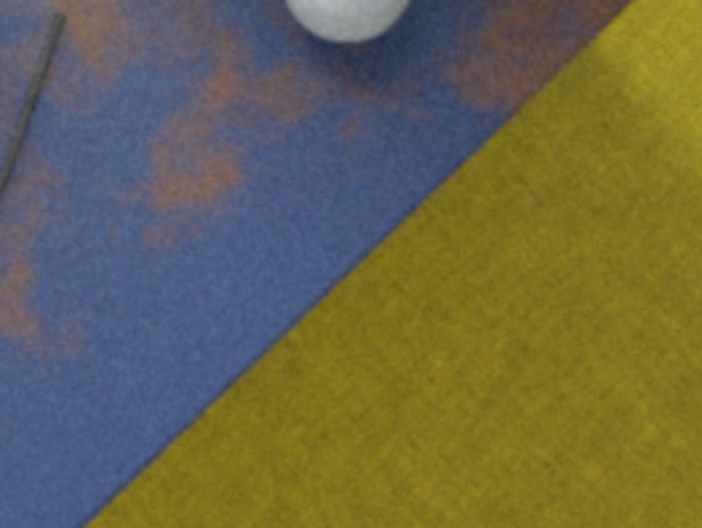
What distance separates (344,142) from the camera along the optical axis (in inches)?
24.99

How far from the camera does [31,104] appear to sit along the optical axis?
24.13 inches

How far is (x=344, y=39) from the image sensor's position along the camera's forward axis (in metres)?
0.617

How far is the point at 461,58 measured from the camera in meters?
0.646
